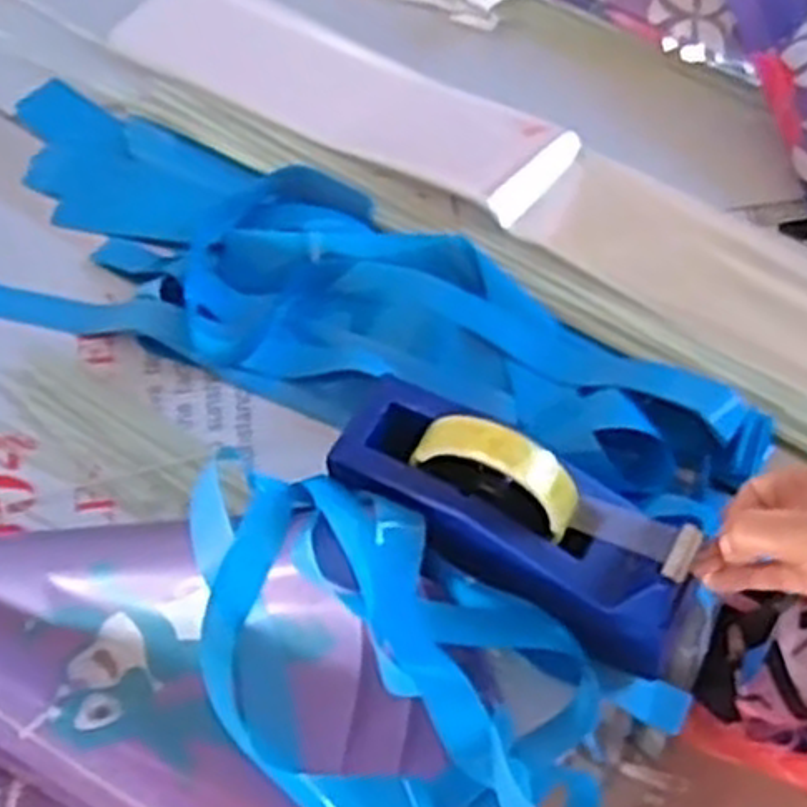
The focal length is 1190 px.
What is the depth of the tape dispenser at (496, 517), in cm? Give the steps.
Opposite edges: (343, 428), (709, 629)
Real size ≈ 21.9 cm
Size in the image = √((709 − 343)² + (629 − 428)²) = 418 px
Depth = focal length × real size / size in the image = 1190 × 21.9 / 418 = 62.3 cm
